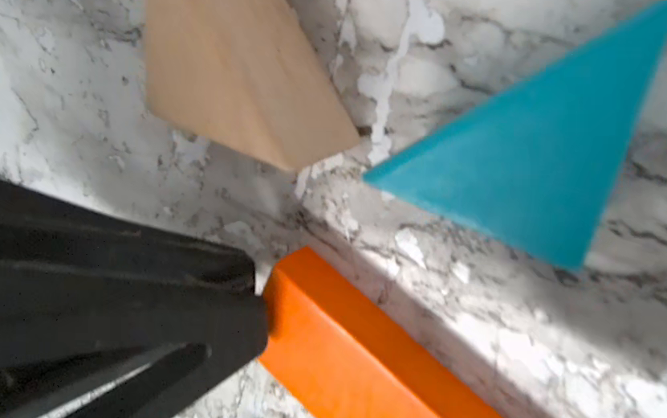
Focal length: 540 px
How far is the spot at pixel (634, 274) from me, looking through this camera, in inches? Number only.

4.0

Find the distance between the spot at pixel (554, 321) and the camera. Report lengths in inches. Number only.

4.5

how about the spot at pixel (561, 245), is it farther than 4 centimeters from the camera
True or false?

true

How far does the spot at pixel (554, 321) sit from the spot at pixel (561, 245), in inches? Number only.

1.6

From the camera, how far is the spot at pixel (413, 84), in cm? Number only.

11.7

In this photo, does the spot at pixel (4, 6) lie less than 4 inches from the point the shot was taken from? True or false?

false

